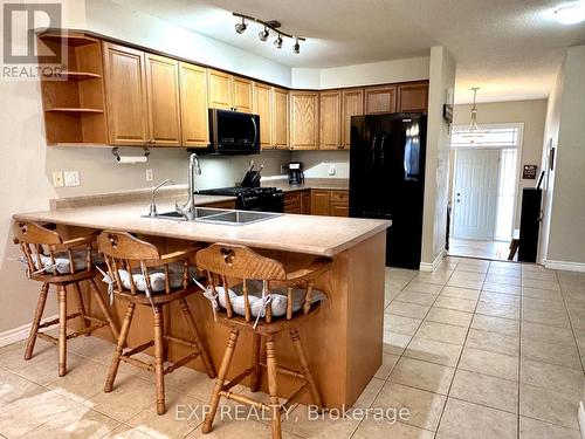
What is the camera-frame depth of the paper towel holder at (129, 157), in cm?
335.5
